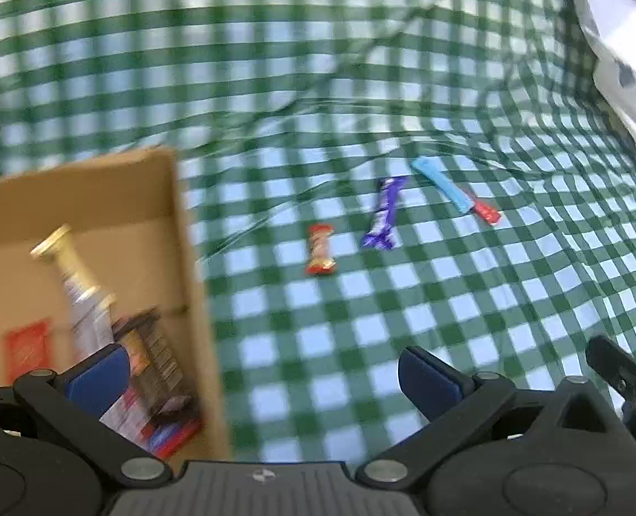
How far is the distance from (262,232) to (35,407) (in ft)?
1.43

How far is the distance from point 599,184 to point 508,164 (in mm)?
206

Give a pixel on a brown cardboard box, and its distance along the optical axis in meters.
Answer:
(190,266), 0.311 meters

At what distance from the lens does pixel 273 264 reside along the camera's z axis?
1.553 ft

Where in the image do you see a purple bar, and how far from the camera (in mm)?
[384, 220], 502 mm

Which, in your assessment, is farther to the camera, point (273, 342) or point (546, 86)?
point (546, 86)

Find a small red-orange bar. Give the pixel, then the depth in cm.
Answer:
(321,249), 48.1 cm

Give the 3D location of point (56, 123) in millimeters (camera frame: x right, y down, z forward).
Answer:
(-387, -205, 507)

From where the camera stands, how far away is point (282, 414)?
37.0 centimetres

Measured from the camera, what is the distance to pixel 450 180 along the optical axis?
1.883 ft

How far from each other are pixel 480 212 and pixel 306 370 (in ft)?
1.08

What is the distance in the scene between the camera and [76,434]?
0.205 ft

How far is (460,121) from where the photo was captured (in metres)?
0.67

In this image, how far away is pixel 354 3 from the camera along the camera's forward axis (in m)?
0.54

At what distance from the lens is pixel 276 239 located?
495 mm

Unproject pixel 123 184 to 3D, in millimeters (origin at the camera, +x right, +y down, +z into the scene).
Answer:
(-208, -79, 403)

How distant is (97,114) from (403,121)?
48.3 cm

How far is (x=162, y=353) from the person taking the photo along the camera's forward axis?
33.8 cm

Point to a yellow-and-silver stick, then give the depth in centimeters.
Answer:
[79,288], 36.2 centimeters

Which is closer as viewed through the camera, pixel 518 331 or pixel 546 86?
pixel 518 331

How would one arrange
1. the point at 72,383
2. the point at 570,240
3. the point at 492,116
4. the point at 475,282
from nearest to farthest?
the point at 72,383
the point at 475,282
the point at 570,240
the point at 492,116
